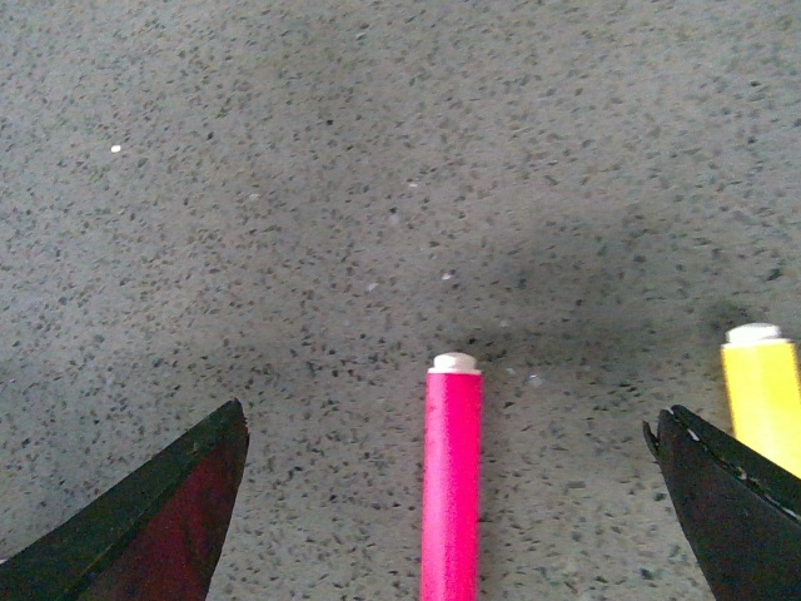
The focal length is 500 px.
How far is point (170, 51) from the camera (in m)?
0.201
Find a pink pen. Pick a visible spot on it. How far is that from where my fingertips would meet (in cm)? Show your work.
Where the fingertips would meet: pixel (440, 418), depth ≈ 10.0 cm
Pink pen: pixel (452, 470), depth ≈ 13.4 cm
Forward = object depth - fingertip depth = 13.4 - 10.0 = 3.4 cm
Right of the fingertips ≈ 0.6 cm
Down from the fingertips ≈ 2.2 cm
Distance = √(forward² + right² + down²) = √(3.4² + 0.6² + 2.2²) = 4.1 cm
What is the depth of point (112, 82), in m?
0.205
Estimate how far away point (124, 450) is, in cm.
17.1
